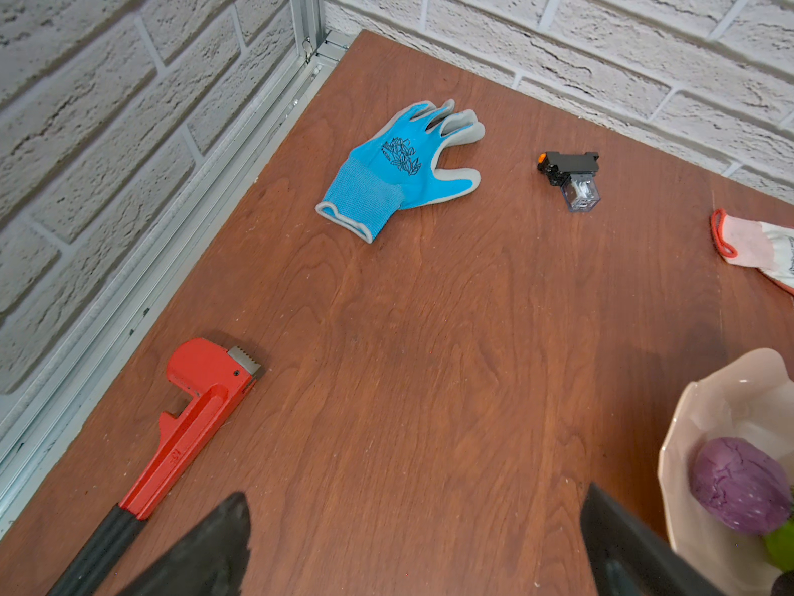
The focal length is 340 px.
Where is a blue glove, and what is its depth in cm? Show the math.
Position in the image: (383, 180)
Endpoints: (380, 129), (419, 206)
Size in the image = sqrt((419 - 380)^2 + (206 - 129)^2) = 86 px
Actual size: about 9.4 cm
Depth = focal length * actual size / size in the image = 340 * 9.4 / 86 = 37.2 cm
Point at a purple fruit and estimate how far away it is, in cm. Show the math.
Position in the image: (738, 479)
Endpoints: (720, 519), (764, 453)
Size in the image = sqrt((764 - 720)^2 + (519 - 453)^2) = 79 px
Actual size: about 5.9 cm
Depth = focal length * actual size / size in the image = 340 * 5.9 / 79 = 25.4 cm
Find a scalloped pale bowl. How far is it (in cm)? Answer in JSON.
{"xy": [748, 399], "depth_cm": 30.1}
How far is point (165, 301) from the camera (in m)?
0.310
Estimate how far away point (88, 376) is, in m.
0.282
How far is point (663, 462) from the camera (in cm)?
25.5
